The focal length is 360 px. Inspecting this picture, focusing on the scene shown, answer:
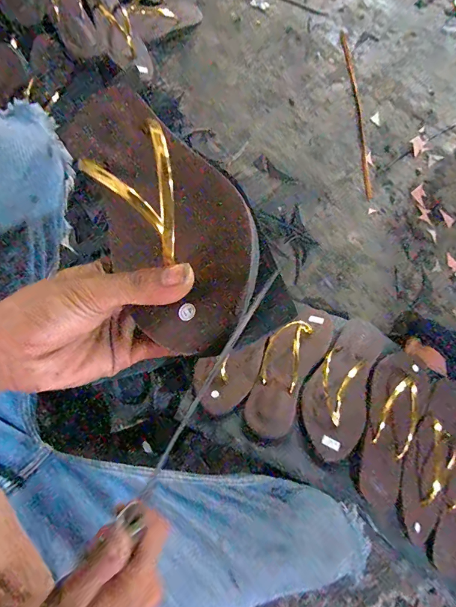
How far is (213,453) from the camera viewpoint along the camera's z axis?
499mm

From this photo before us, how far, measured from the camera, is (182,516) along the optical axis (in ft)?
1.481

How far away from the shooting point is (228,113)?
2.668ft

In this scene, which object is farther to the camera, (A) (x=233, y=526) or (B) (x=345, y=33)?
(B) (x=345, y=33)

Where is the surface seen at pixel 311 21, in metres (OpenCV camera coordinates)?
(0.209, -0.707, 0.913)

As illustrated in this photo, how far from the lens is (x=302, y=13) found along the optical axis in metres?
0.926

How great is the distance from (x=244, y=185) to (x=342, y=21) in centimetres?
56.0

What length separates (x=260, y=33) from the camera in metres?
0.903

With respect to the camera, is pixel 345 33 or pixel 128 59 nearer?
pixel 128 59

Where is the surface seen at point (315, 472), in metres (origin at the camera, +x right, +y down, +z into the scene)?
(0.118, 0.227, 0.490)

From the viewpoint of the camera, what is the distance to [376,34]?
0.925 m

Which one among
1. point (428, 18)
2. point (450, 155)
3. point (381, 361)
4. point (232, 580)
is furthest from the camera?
point (428, 18)

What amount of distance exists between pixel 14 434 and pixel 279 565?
13.69 inches

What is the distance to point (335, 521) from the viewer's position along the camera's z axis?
463 mm

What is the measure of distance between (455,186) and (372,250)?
0.256 metres

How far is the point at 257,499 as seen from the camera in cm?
47.2

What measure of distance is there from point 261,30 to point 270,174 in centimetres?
41.7

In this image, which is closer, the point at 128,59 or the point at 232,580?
the point at 232,580

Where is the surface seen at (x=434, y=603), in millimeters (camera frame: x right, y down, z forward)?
(330, 480, 582)

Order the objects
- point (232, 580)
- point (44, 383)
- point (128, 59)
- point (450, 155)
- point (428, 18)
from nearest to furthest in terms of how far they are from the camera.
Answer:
point (44, 383) < point (232, 580) < point (128, 59) < point (450, 155) < point (428, 18)

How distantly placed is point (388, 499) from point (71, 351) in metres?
0.469

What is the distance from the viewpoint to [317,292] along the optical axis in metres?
0.721

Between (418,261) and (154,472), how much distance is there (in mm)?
664
